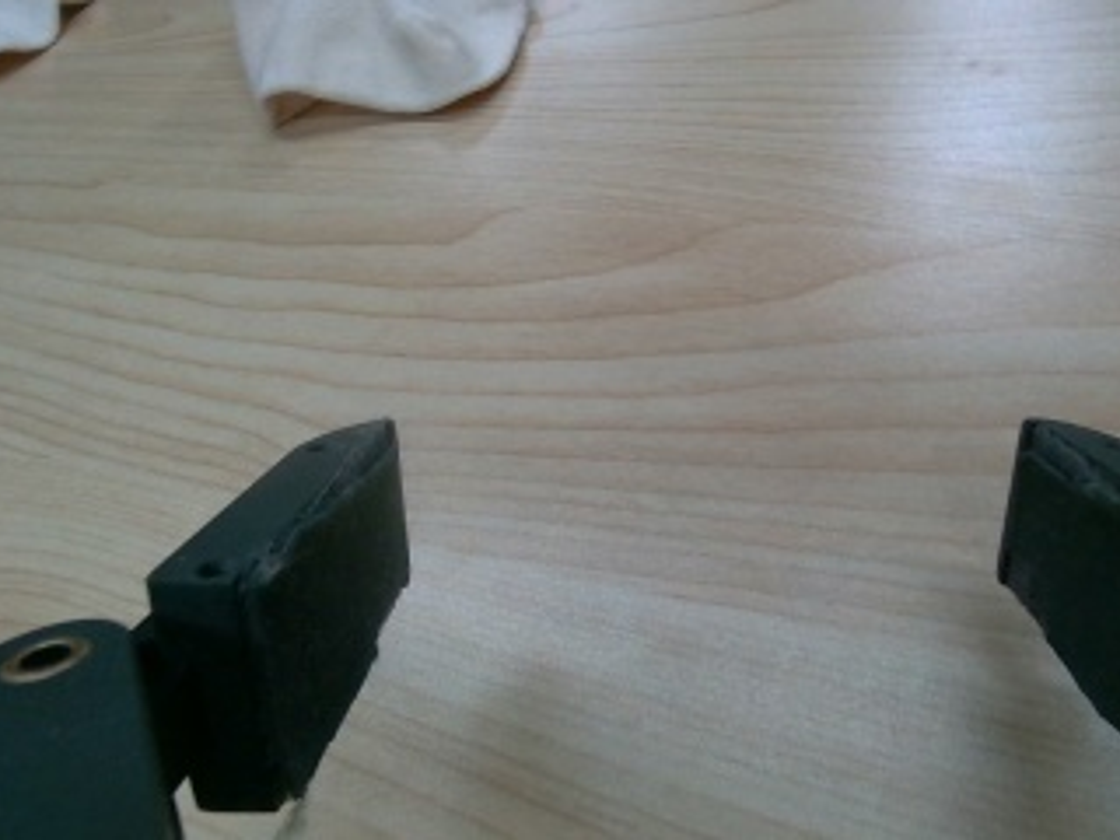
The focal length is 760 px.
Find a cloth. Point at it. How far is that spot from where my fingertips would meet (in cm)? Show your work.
Where the fingertips would meet: at (702, 463), depth ≈ 11.2 cm
Cloth: at (372, 54), depth ≈ 21.8 cm
Ahead = object depth - fingertip depth = 21.8 - 11.2 = 10.6 cm
Right of the fingertips ≈ -8.6 cm
Down from the fingertips ≈ -11.2 cm
Total distance = √(ahead² + right² + down²) = √(10.6² + (-8.6)² + (-11.2)²) = 17.7 cm
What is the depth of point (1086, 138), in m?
0.162
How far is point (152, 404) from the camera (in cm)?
16.2
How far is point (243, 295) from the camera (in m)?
0.178
